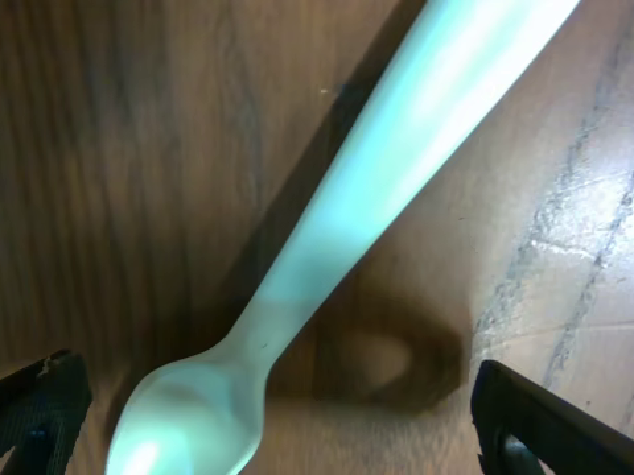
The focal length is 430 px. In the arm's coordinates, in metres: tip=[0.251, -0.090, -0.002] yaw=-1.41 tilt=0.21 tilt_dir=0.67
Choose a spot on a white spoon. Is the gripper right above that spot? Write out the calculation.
White spoon: at (192, 417)
Spot straight below the gripper: (278, 369)
Gap right in the image ≈ -0.020 m
Gap up in the image ≈ -0.011 m
Image right, in the arm's axes = (cos(yaw), sin(yaw)) = (cos(-1.41), sin(-1.41)) = (0.160, -0.987)
Image up, in the arm's axes = (-sin(yaw), cos(yaw)) = (0.987, 0.160)
Move = gap right × image right + gap up × image up = -0.020 × (0.160, -0.987) + (-0.011) × (0.987, 0.160) = (-0.014, 0.018) m
Goal = tip + move = (0.251, -0.090) + (-0.014, 0.018) = (0.237, -0.072) m
Distance to move = √((-0.014)² + 0.018²) = 0.023 m
Lined up (within 0.02 m)? 0.023 ≥ 0.02, so no
